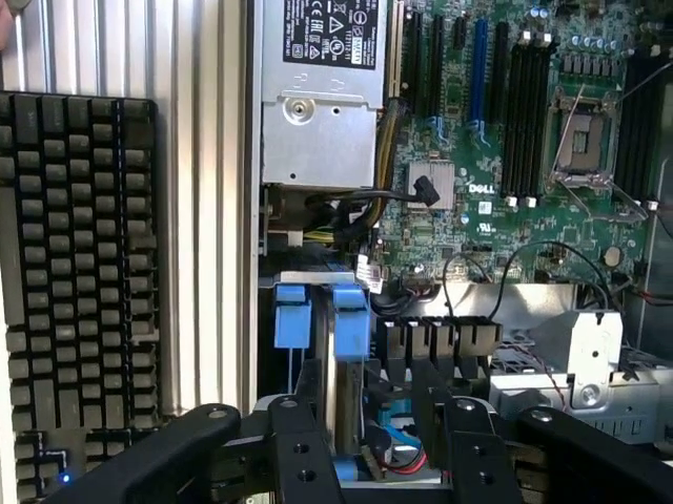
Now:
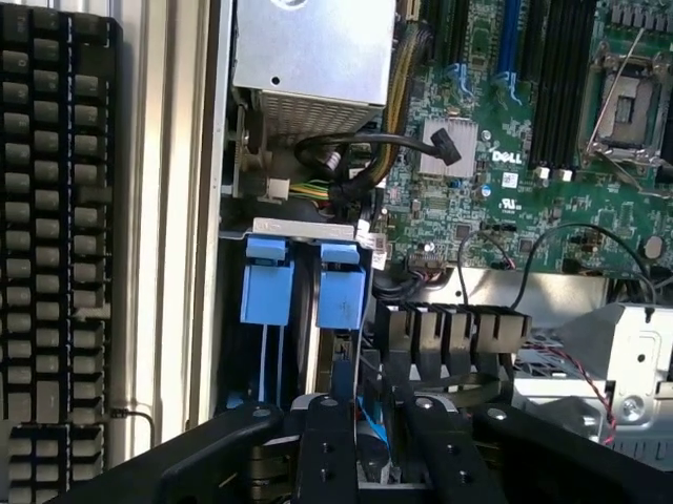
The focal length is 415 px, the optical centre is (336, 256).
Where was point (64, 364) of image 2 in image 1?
[125, 380]
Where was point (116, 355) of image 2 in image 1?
[165, 371]
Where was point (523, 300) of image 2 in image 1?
[500, 309]
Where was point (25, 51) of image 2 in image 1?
[86, 134]
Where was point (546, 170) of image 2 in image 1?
[514, 199]
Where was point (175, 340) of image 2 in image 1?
[211, 356]
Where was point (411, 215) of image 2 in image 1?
[403, 242]
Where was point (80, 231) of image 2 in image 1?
[133, 273]
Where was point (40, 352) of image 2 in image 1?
[106, 371]
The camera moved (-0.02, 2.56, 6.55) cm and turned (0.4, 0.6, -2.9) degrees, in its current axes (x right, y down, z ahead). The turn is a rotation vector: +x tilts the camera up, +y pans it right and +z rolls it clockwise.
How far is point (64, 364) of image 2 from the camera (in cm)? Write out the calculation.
Match in image 1: (125, 380)
Lens distortion: small
Without the rotation = (125, 380) rotated by (-0.4, -0.6, 2.9) degrees = (113, 373)
Shift in x = 113 - 64 = 49 px
Pixels from centre = 113 - 336 = -223 px
Depth = (focal length * move right - pixels from centre * move ahead) / shift = (415 * (-0.02) - (-223) * 6.55) / 49 = (-8.3 - (-1460.65)) / 49 = 1452.35 / 49 = 29.6 cm
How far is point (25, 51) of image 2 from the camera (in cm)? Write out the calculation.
Match in image 1: (86, 134)
Lens distortion: small
Without the rotation = (86, 134) rotated by (-0.4, -0.6, 2.9) degrees = (87, 124)
Shift in y = 124 - 51 = 73 px
Pixels from centre = 124 - 256 = -132 px
Depth = (focal length * move down - pixels from centre * move ahead) / shift = (415 * 2.56 - (-132) * 6.55) / 73 = (1062.4 - (-864.6)) / 73 = 1927 / 73 = 26.4 cm
